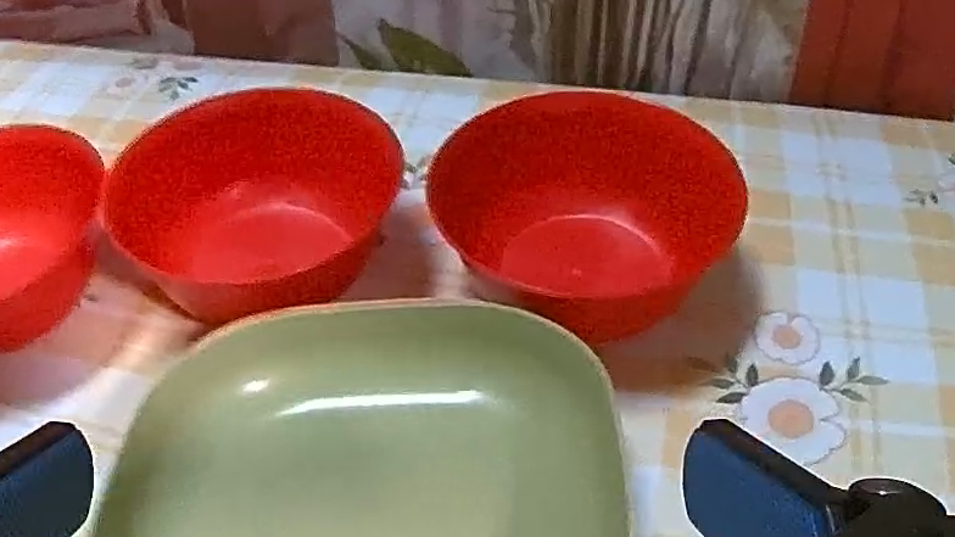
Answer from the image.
To hold on to the smaller bowl located at (251,201) for as long as possible while panning, which way should the camera go, right or left?
left
Of the left or right border of the picture, which does the smaller bowl located at (251,201) sit nearer to?
left
